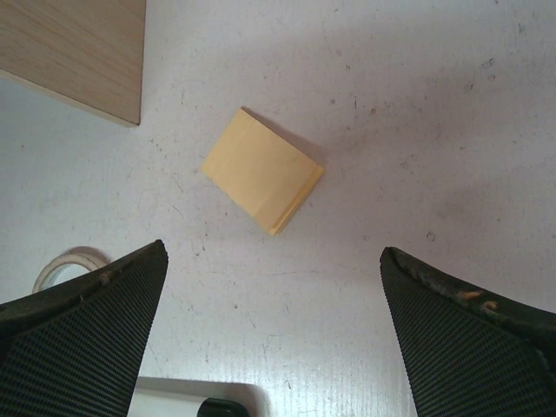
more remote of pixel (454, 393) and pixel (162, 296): pixel (162, 296)
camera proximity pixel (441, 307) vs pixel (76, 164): pixel (441, 307)
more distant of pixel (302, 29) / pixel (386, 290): pixel (302, 29)
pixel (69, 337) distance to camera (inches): 3
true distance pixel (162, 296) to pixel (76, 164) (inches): 6
